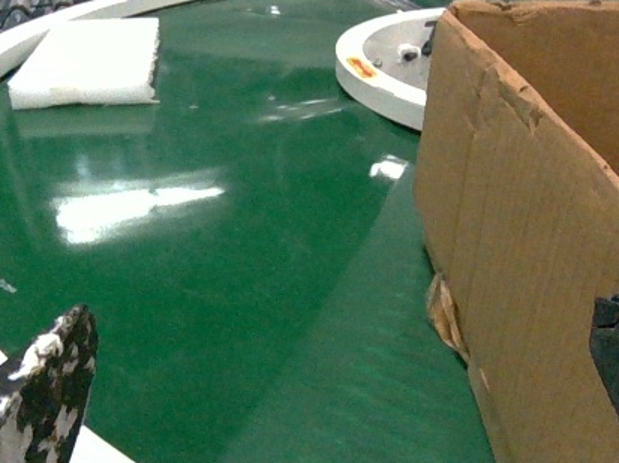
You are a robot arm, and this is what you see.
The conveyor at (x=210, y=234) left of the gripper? yep
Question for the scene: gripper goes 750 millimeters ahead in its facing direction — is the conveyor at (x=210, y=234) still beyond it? nope
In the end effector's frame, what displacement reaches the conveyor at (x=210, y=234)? 85 millimeters to the left, 238 millimeters down, 363 millimeters forward
